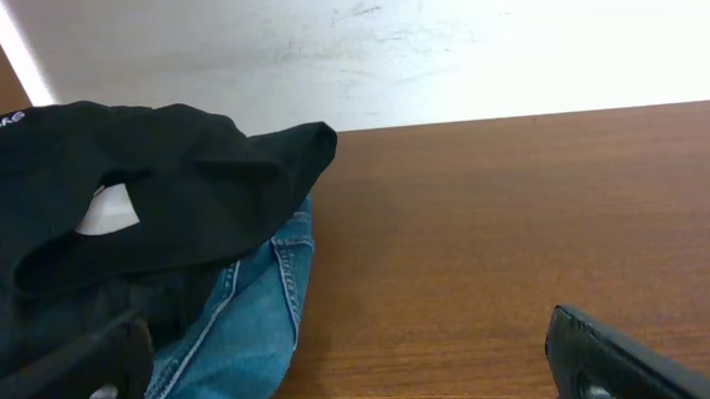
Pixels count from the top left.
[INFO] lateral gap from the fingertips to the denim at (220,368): left by 0.072 m
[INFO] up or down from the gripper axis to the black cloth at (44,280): down
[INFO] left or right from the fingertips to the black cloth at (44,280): left
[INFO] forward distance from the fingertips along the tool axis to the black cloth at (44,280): 0.068 m
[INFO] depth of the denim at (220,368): 0.224 m
